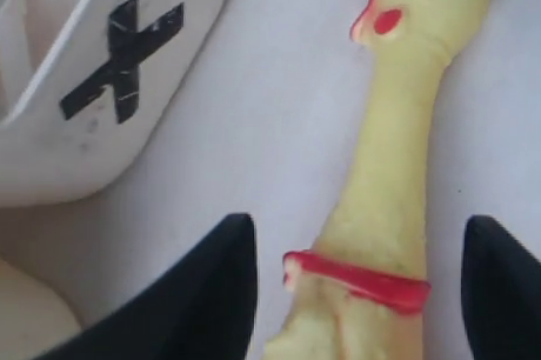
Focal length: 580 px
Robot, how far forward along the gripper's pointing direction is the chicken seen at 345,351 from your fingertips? It's 2.9cm.
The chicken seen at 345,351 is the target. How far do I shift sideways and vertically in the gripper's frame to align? Shift 0.4cm to the left and 5.3cm down.
